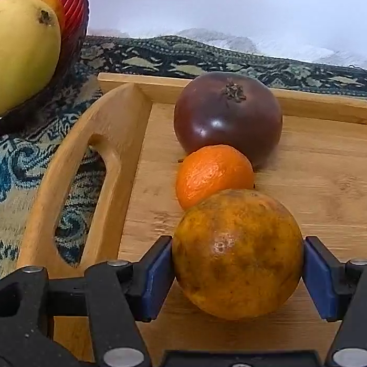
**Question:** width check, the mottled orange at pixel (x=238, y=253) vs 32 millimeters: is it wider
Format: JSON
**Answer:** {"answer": true}

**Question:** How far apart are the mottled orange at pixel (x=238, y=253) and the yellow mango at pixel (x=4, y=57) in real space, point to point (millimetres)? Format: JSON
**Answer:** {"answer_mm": 195}

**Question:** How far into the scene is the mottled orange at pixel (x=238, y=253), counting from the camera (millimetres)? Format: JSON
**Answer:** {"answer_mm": 124}

